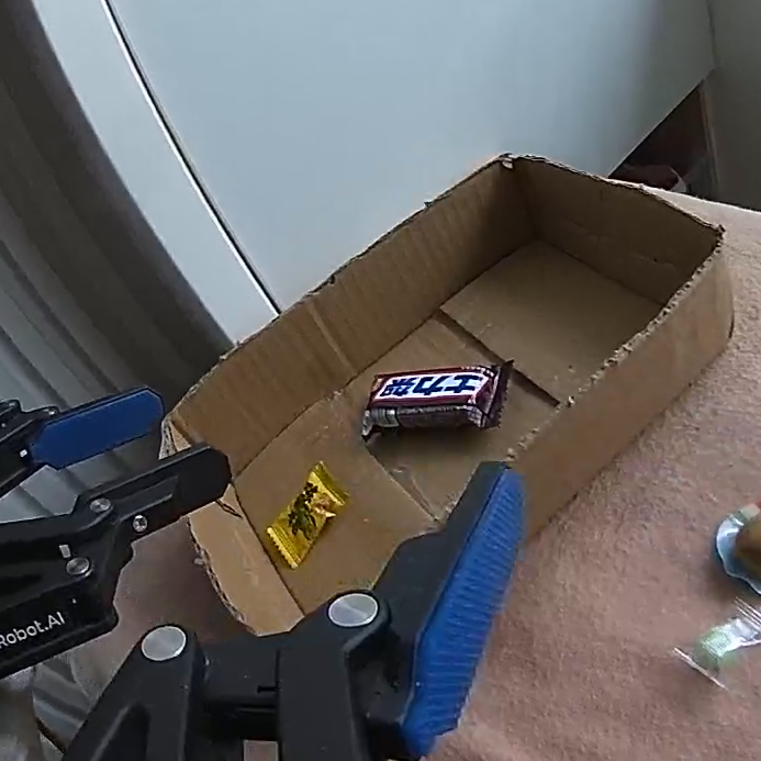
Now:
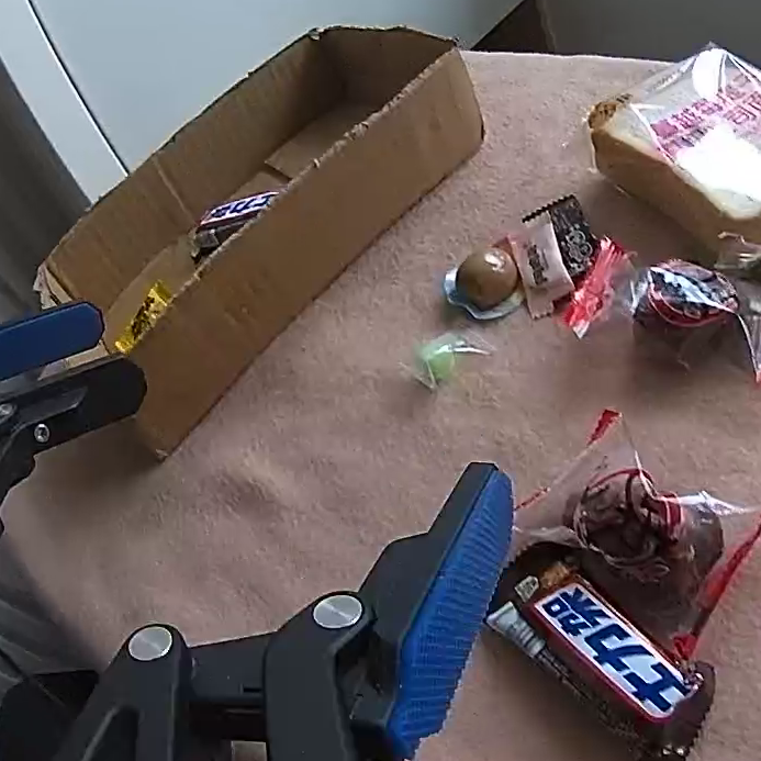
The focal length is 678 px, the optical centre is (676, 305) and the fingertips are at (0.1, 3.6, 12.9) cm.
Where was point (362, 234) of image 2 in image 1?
[601, 458]
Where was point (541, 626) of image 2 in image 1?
out of view
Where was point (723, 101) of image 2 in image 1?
out of view
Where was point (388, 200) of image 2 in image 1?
[633, 420]
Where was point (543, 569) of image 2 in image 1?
out of view
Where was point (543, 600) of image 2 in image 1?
out of view
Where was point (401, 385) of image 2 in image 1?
[674, 670]
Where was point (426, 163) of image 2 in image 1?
[677, 376]
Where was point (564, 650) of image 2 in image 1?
out of view
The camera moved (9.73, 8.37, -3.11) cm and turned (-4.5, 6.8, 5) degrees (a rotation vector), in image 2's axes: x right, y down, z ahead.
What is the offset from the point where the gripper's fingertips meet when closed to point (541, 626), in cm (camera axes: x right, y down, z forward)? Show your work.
Same point in image 1: out of view, so can't triangulate
Estimated depth ≈ 18.2 cm
Right of the camera ≈ -4.0 cm
Down from the camera ≈ 9.5 cm
Offset = (right, down, depth) - fingertips = (-4.0, 9.5, 18.2) - (0.1, 3.6, 12.9) = (-4.1, 5.9, 5.3) cm
Between the fingers? no
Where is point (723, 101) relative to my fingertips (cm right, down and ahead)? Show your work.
Same point in image 1: out of view, so can't triangulate
Estimated depth ≈ 30.4 cm
Right of the camera ≈ 2.1 cm
Down from the camera ≈ -9.5 cm
Offset = (right, down, depth) - fingertips = (2.1, -9.5, 30.4) - (0.1, 3.6, 12.9) = (2.0, -13.1, 17.5) cm
Between the fingers? no
